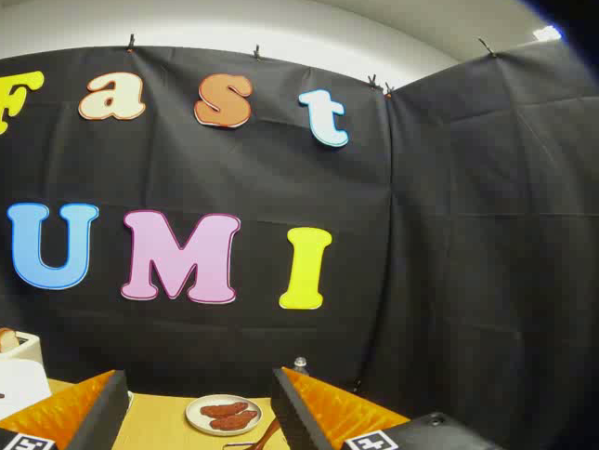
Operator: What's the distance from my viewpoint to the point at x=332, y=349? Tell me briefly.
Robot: Along the camera's viewing axis, the point at x=332, y=349 is 99.2 cm out.
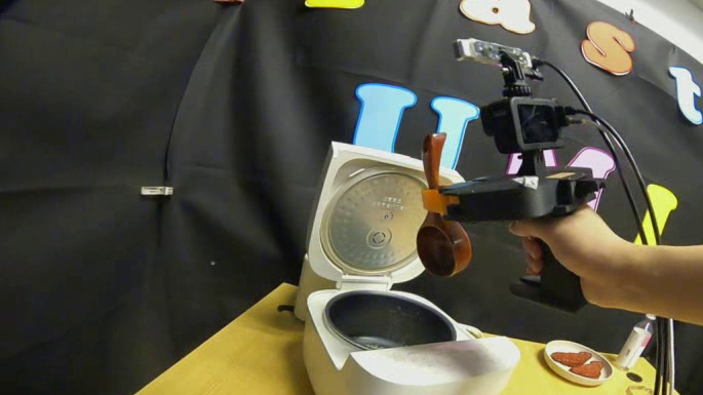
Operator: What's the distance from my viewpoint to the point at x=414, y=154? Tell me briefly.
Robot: Along the camera's viewing axis, the point at x=414, y=154 is 84.3 cm out.
